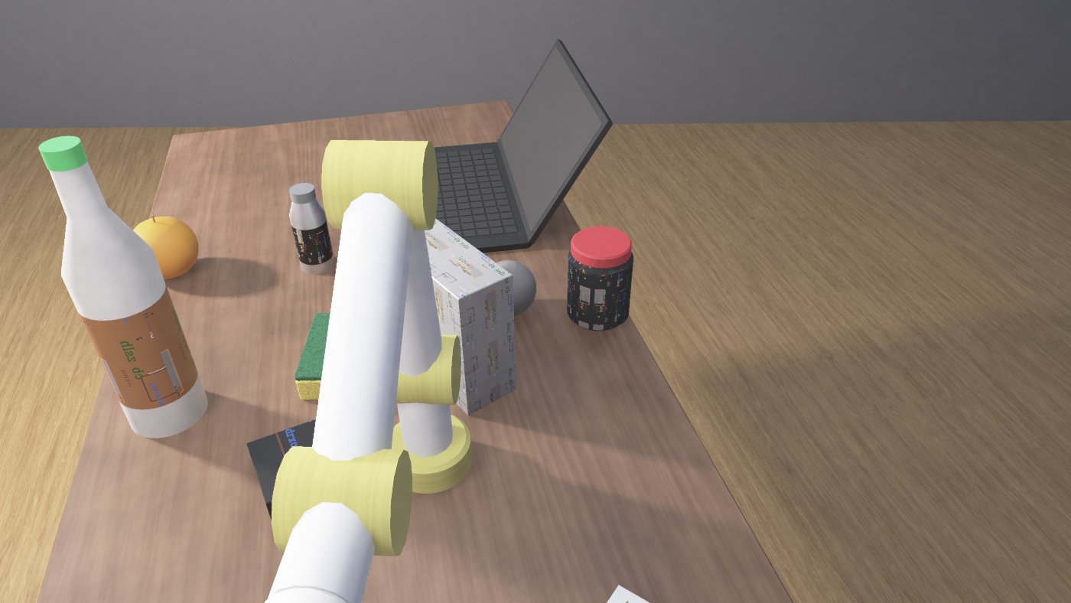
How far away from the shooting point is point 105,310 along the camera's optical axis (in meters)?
0.67

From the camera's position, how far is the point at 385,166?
1.615 ft

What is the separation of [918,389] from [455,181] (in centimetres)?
154.8

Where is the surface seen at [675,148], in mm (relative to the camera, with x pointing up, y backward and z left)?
(658, -3293, -603)

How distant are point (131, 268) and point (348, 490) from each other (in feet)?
1.24

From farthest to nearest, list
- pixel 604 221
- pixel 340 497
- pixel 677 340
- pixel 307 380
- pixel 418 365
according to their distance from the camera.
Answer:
pixel 604 221 > pixel 677 340 > pixel 307 380 > pixel 418 365 > pixel 340 497

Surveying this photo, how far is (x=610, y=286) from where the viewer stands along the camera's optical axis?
2.802 ft

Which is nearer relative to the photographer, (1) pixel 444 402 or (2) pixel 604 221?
(1) pixel 444 402

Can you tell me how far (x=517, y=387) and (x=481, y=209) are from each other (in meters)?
0.36

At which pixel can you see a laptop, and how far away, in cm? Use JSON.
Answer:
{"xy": [523, 161], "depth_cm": 114.5}

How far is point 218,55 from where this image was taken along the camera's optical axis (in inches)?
130.01

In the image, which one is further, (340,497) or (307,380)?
(307,380)

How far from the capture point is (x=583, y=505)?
2.290 feet

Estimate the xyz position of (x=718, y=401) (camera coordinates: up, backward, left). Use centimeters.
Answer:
(-26.8, -206.1, -49.2)

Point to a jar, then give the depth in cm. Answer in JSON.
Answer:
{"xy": [600, 278], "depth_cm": 84.6}

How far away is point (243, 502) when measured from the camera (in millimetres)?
703

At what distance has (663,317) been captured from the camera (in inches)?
92.61

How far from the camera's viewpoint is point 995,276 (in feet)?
8.25

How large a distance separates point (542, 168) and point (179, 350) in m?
0.54
